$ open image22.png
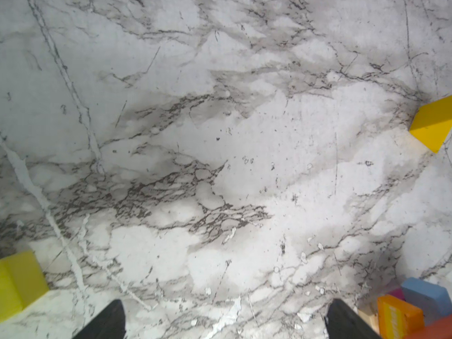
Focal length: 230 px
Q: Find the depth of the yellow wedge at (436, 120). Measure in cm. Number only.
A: 21.5
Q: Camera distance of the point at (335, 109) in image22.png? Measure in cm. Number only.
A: 22.0
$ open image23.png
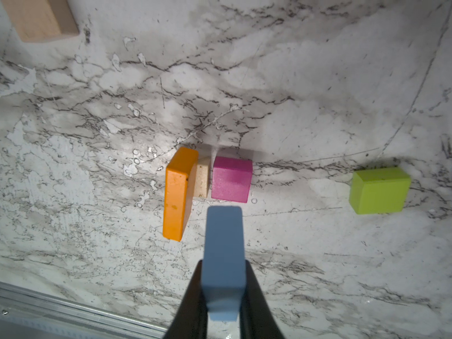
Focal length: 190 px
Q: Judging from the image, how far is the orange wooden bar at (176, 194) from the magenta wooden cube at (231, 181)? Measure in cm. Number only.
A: 4.3
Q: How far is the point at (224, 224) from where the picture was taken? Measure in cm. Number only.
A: 7.6
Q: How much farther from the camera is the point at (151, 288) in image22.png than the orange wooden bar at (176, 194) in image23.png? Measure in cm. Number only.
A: 4.7
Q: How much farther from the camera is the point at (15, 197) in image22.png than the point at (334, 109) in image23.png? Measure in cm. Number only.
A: 2.6
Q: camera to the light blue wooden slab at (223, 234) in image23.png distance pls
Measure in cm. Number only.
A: 7.3
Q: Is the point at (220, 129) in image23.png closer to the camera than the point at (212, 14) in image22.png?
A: yes
